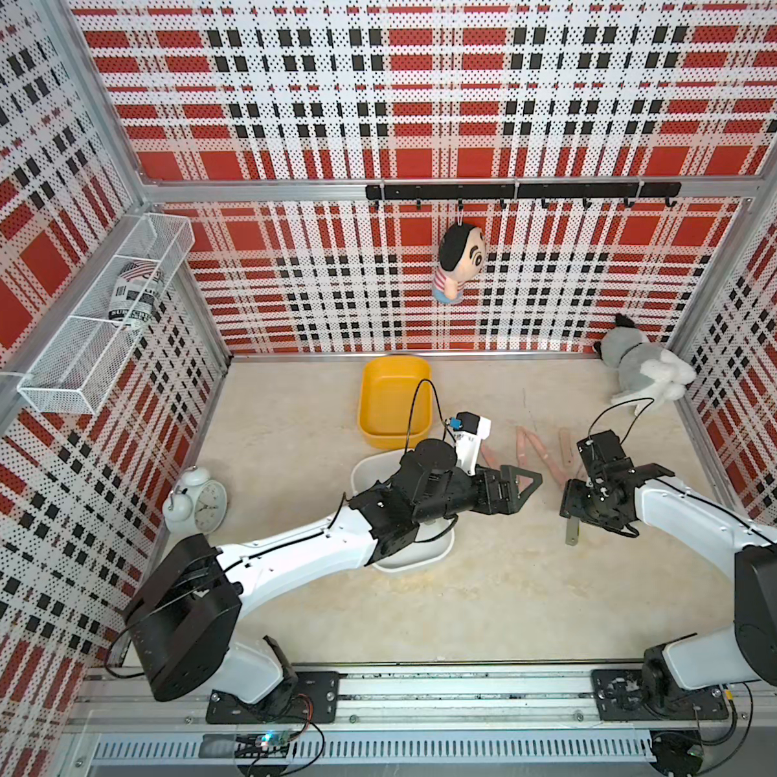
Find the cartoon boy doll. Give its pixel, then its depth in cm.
(462, 248), 92.0 cm
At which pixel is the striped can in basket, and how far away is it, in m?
(138, 288), 0.762 m
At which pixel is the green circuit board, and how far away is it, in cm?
(272, 743), 70.7 cm
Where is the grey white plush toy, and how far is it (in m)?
(651, 375), 1.044 m
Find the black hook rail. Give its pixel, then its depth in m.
(542, 191), 0.908 m
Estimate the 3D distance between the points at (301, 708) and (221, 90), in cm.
101.1
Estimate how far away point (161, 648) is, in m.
0.43
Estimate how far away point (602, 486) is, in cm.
69.1
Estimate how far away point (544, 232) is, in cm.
102.1
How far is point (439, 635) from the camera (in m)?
0.81
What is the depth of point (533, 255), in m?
1.07
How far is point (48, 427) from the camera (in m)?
0.71
